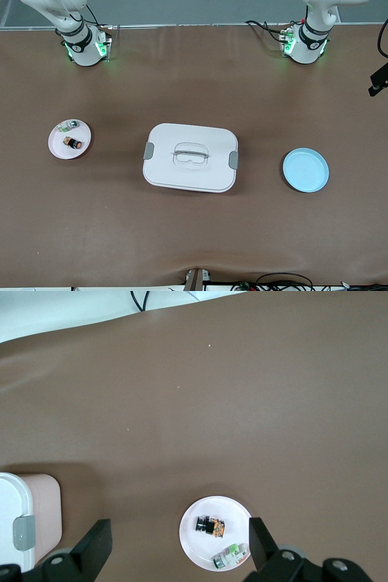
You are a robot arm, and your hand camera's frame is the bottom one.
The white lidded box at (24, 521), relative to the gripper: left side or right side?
Left
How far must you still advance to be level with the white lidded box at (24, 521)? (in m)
Approx. 0.281 m
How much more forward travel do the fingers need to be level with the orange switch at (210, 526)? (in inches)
Approx. 14.5 in
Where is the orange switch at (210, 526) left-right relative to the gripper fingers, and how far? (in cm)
Right 5.0 cm
